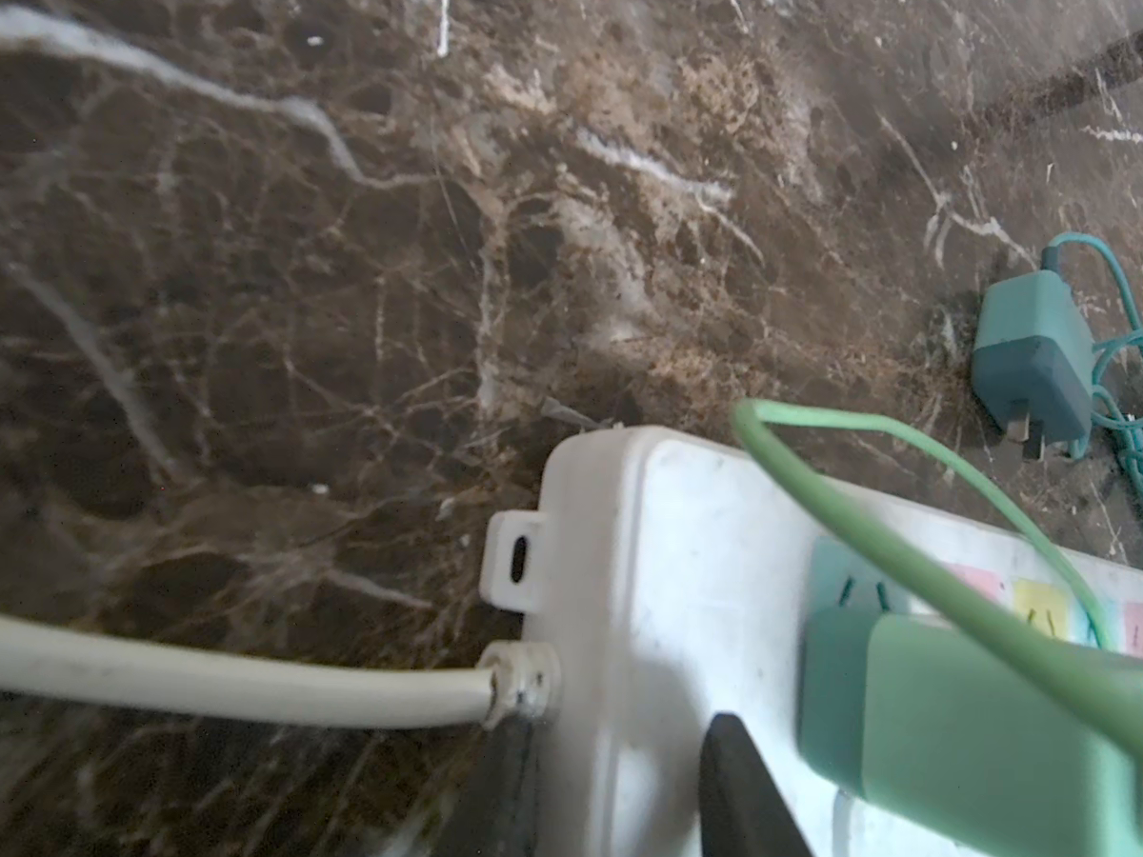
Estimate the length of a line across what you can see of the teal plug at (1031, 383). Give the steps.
True size ≈ 6.2 cm
Edges: (1030, 452), (1034, 271)
Size in the image = √((1034 - 1030)² + (452 - 271)²) = 181 px
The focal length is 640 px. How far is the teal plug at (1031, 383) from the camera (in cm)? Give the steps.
Depth = focal length × true size / size in the image = 640 × 6.2 / 181 = 21.9 cm
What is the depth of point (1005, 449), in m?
0.244
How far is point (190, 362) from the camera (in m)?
0.090
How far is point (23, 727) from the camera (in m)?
0.075
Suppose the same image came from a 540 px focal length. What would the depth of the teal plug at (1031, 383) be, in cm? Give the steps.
Depth = focal length × true size / size in the image = 540 × 6.2 / 181 = 18.5 cm
